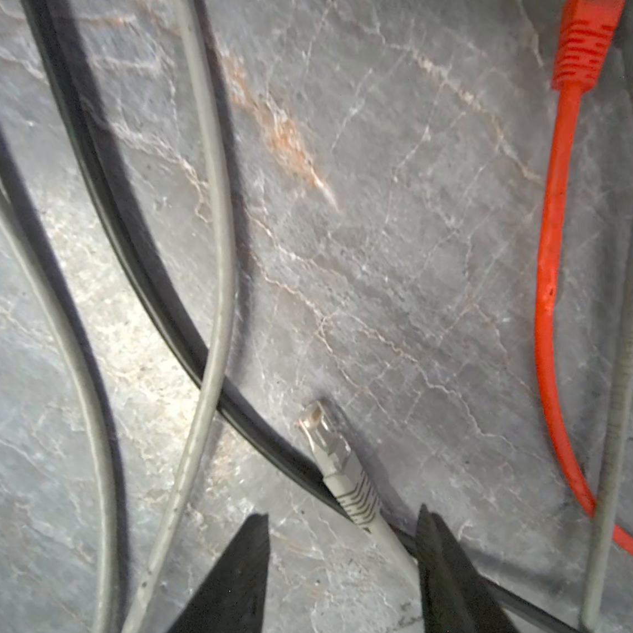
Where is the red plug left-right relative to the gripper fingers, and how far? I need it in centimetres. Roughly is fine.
7 cm to the right
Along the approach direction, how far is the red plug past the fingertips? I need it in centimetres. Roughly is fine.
6 cm
